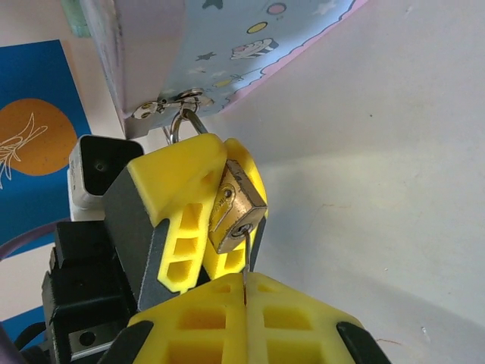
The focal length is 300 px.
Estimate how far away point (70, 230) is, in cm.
14.6
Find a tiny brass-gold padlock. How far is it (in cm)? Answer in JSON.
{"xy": [236, 206], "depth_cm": 11.0}
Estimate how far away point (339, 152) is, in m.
0.119
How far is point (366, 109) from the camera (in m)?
0.100
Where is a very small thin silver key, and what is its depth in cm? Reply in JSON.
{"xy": [248, 253], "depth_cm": 13.1}
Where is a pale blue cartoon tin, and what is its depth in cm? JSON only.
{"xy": [227, 45], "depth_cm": 9.0}
